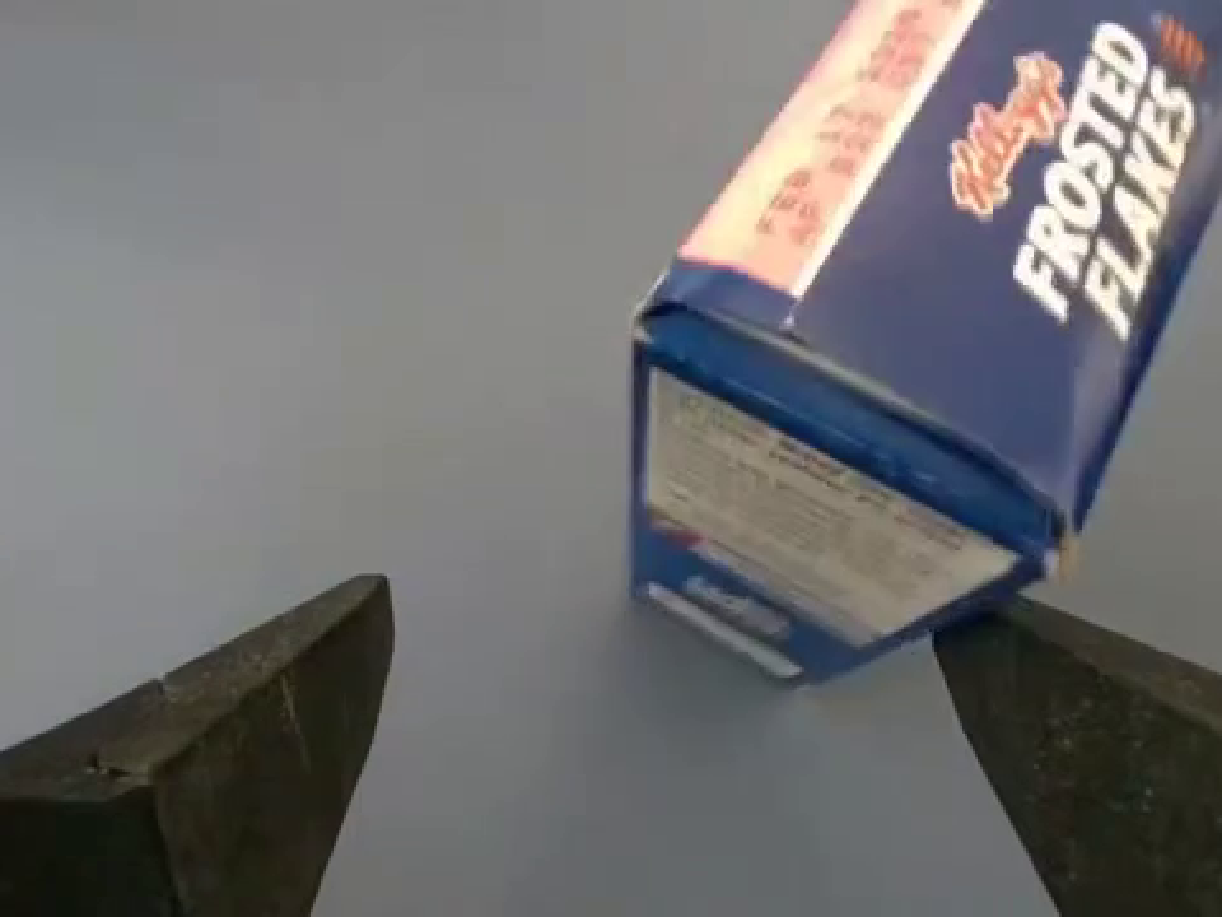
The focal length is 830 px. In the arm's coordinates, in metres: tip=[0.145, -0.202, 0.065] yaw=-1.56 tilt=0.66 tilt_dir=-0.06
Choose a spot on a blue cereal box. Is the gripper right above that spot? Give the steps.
Blue cereal box: pixel (905, 314)
Where the gripper would land: (621, 660)
Error right in the image ≈ 0.015 m
Error up in the image ≈ 0.020 m
Image right, in the arm's axes = (cos(yaw), sin(yaw)) = (cos(-1.56), sin(-1.56)) = (0.011, -1.000)
Image up, in the arm's axes = (-sin(yaw), cos(yaw)) = (1.000, 0.011)
Move = error right × image right + error up × image up = 0.015 × (0.011, -1.000) + 0.020 × (1.000, 0.011) = (0.020, -0.015) m
New position = tip + move = (0.145, -0.202) + (0.020, -0.015) = (0.165, -0.217) m
Distance to move = √(0.020² + (-0.015)²) = 0.025 m
Lined up (within 0.02 m)? 0.025 ≥ 0.02, so no
